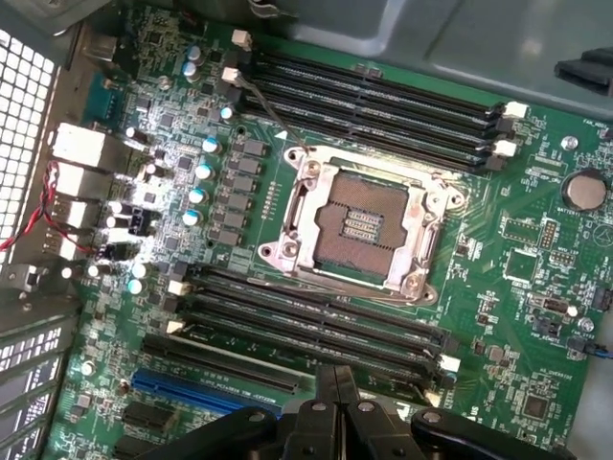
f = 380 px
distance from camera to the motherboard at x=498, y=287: 8 inches
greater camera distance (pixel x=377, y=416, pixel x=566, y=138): pixel x=566, y=138
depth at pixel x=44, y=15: 6 inches
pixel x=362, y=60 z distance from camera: 8 inches
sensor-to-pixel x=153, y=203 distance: 9 inches
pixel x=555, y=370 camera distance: 8 inches
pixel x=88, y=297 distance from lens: 9 inches
